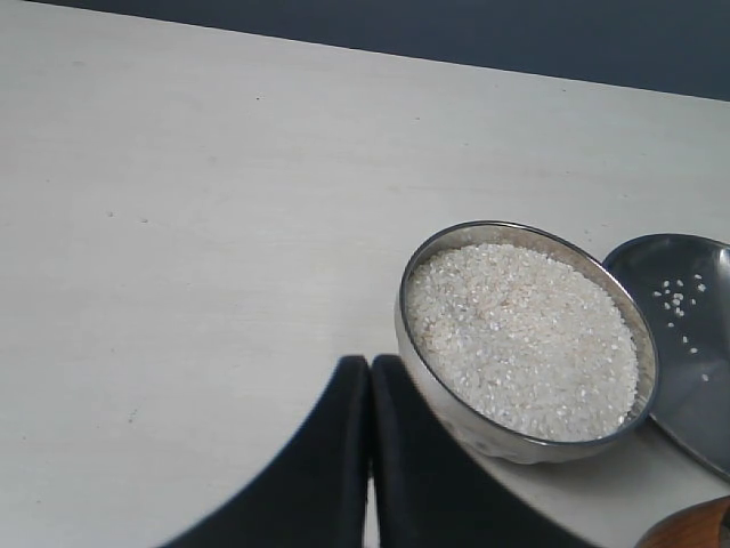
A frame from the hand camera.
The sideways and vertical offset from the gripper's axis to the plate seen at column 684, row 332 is 21.4 centimeters to the right and 11.5 centimeters down.
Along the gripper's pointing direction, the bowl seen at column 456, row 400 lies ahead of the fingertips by 10.4 centimeters.
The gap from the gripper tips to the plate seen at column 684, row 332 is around 33.8 centimeters.
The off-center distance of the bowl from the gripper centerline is 3.9 centimeters to the right.
